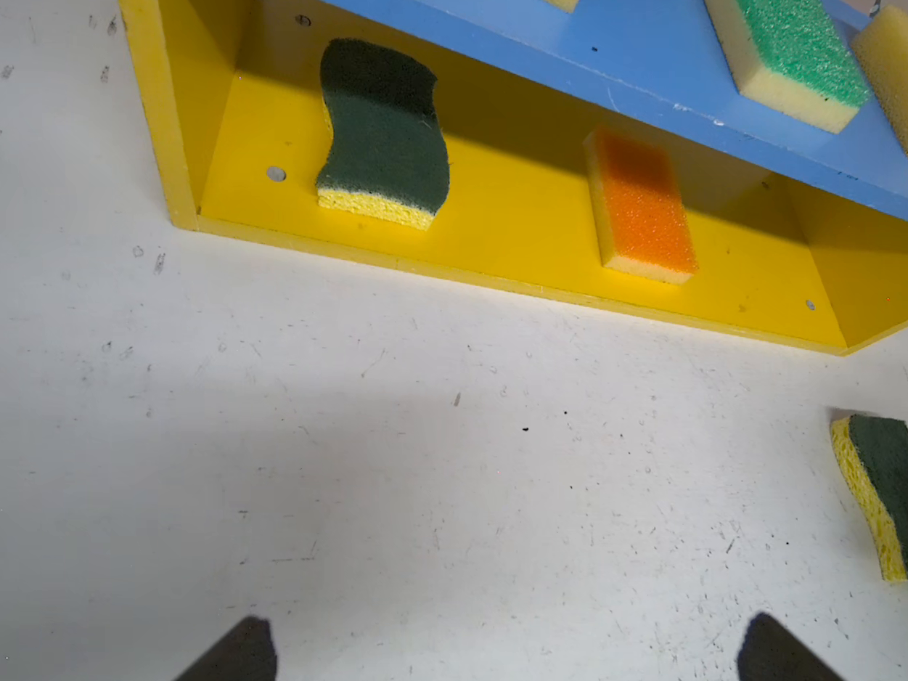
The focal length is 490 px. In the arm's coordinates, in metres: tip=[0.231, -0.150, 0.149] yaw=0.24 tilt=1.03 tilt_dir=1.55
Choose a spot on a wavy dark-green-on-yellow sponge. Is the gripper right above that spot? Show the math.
Wavy dark-green-on-yellow sponge: pixel (383, 175)
Spot straight below the gripper: (369, 649)
Error right in the picture ≈ -0.024 m, ignoring height (the point only appears right of the landing spot because of the viewpoint)
Error up in the picture ≈ 0.213 m
Picture right, in the arm's axes = (cos(yaw), sin(yaw)) = (cos(0.24), sin(0.24)) = (0.971, 0.238)
Picture up, in the arm's axes = (-sin(yaw), cos(yaw)) = (-0.238, 0.971)
Move = error right * picture right + error up * picture up = -0.024 * (0.971, 0.238) + 0.213 * (-0.238, 0.971) = (-0.074, 0.201) m
Goal = tip + move = (0.231, -0.150) + (-0.074, 0.201) = (0.157, 0.051) m
Length of the move = sqrt((-0.074)^2 + 0.201^2) = 0.214 m
Lined up (within 0.02 m)? 0.214 >= 0.02, so no
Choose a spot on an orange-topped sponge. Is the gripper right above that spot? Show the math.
Orange-topped sponge: pixel (639, 214)
Spot straight below the gripper: (369, 649)
Error right in the picture ≈ 0.154 m
Error up in the picture ≈ 0.253 m
Picture right, in the arm's axes = (cos(yaw), sin(yaw)) = (cos(0.24), sin(0.24)) = (0.971, 0.238)
Picture up, in the arm's axes = (-sin(yaw), cos(yaw)) = (-0.238, 0.971)
Move = error right * picture right + error up * picture up = 0.154 * (0.971, 0.238) + 0.253 * (-0.238, 0.971) = (0.089, 0.282) m
Goal = tip + move = (0.231, -0.150) + (0.089, 0.282) = (0.320, 0.132) m
Length of the move = sqrt(0.089^2 + 0.282^2) = 0.296 m
Lined up (within 0.02 m)? 0.296 >= 0.02, so no
